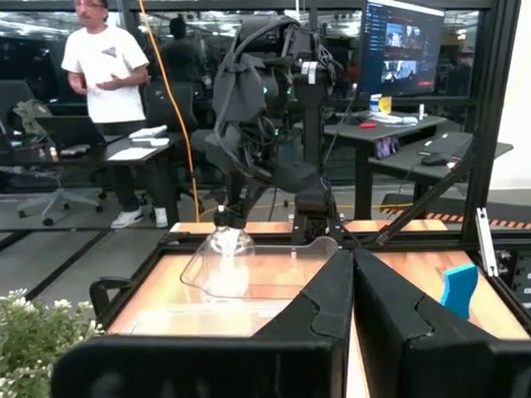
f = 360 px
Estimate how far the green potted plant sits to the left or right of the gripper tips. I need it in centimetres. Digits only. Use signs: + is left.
28.4
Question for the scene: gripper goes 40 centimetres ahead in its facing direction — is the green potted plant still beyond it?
No.
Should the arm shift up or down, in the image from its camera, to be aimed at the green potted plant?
down
